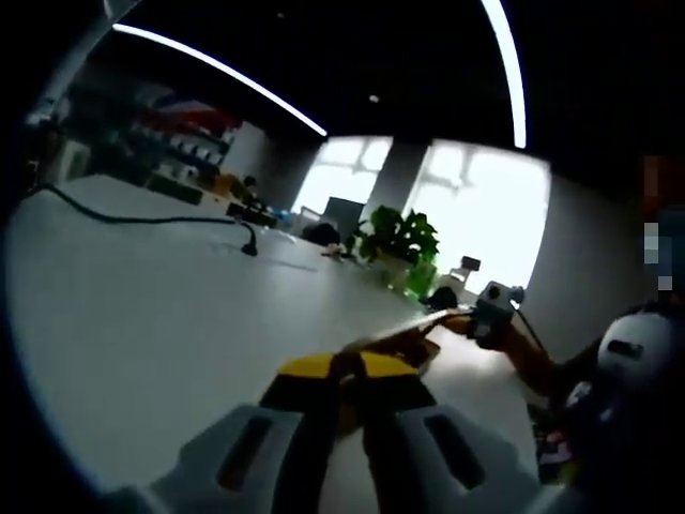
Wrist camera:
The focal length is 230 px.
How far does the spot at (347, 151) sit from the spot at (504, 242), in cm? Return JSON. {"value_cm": 292.4}
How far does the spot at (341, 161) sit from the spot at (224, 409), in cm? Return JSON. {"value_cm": 398.1}
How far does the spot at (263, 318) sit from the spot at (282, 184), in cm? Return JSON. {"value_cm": 478.7}
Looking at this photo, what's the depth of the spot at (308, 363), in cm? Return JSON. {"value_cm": 9.9}
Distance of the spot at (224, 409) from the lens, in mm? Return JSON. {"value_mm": 91}
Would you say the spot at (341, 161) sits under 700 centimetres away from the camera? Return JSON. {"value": true}
